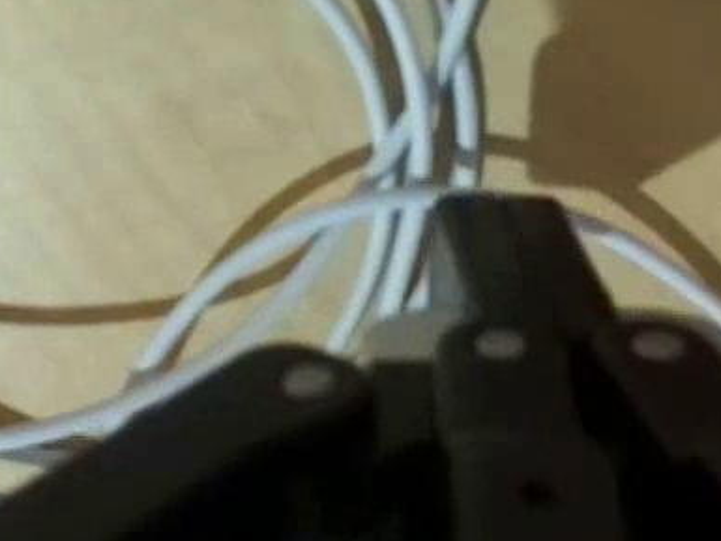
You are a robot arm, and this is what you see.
Which is closest to the camera between point 641,418 and point 463,291? -> Point 641,418.
how far past point 278,362 is point 639,219, depth-wise
(Unit: centimeters) -> About 7.8 cm.
Next, the distance between point 463,291 and point 278,405. (Unit: centimeters) -> About 3.7 cm.
Could you work out the distance between point 566,525 and point 278,362? (Unit: centimeters) -> About 3.5 cm.
I'd like the distance from the camera to point 278,405. (Unit: centimeters) -> About 11.9 cm.
Does the gap between the lens and point 113,448 exceed 4.8 cm? Return a boolean. -> True
